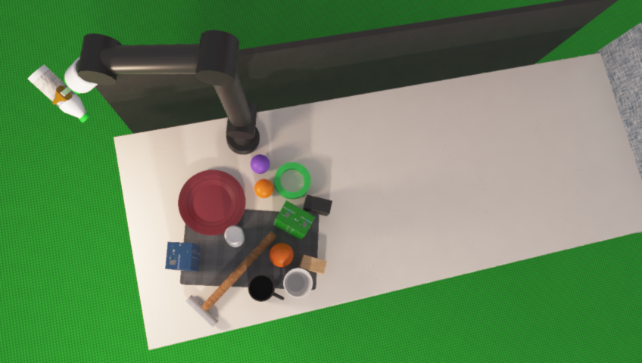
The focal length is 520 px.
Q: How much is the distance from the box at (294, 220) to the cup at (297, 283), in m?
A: My estimate is 0.24 m.
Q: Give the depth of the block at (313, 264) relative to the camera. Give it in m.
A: The depth is 1.54 m.
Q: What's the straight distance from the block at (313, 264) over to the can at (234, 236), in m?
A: It comes to 0.26 m.
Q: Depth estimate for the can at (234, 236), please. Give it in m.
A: It's roughly 1.43 m from the lens.
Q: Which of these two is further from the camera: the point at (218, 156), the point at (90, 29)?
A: Probably the point at (90, 29).
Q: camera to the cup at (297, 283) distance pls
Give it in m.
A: Close to 1.56 m.
